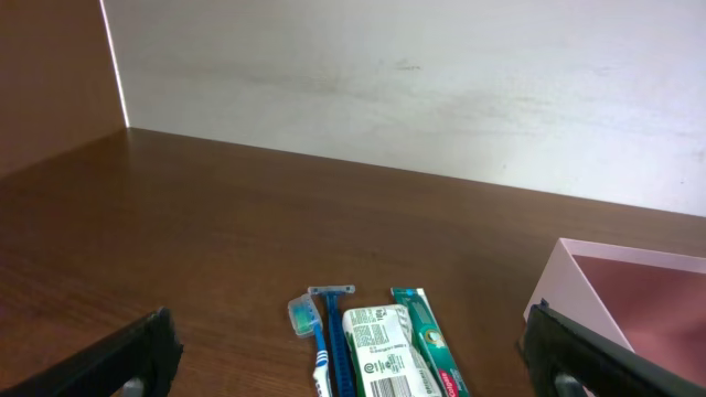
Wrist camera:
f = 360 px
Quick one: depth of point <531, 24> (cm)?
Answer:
50.0
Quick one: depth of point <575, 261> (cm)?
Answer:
28.7
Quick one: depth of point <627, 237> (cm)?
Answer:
49.6
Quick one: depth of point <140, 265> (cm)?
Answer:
37.0
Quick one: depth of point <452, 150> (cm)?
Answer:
60.5
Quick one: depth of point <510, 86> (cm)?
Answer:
54.2
